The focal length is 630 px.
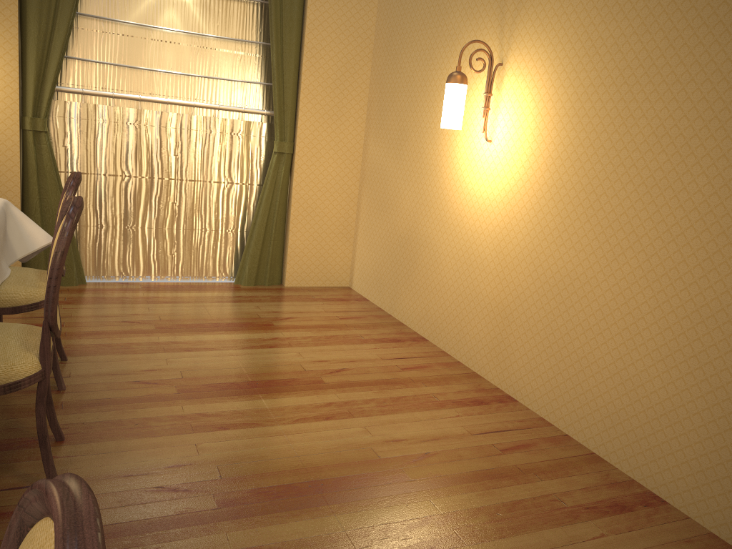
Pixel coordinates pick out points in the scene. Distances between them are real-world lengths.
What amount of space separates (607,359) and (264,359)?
176cm

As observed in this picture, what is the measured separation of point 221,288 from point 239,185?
81 cm

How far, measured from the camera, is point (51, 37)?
13.3ft

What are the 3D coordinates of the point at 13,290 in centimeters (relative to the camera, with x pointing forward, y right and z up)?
(264, -146, -7)

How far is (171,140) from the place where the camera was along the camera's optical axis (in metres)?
4.63

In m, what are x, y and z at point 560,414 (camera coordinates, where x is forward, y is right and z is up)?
(2.97, 0.91, -0.66)

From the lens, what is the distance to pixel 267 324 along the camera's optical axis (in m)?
4.05

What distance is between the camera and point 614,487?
250 centimetres

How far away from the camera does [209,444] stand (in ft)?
8.17

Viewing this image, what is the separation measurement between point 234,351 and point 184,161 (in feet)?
6.00

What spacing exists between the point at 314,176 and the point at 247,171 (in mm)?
515

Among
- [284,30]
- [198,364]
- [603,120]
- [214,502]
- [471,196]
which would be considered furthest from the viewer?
[284,30]

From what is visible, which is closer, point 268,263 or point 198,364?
point 198,364

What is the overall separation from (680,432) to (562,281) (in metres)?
0.85

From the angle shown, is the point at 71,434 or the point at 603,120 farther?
the point at 603,120

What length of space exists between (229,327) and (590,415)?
7.12 feet

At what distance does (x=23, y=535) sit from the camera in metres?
0.60

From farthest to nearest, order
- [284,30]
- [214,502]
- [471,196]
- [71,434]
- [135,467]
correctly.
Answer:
[284,30] → [471,196] → [71,434] → [135,467] → [214,502]

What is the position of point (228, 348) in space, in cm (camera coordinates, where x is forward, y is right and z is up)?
(356, -77, -42)

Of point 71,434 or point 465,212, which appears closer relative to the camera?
point 71,434

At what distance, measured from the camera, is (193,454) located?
7.88 feet

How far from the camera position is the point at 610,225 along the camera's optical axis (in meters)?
2.70

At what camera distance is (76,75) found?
4.33 metres
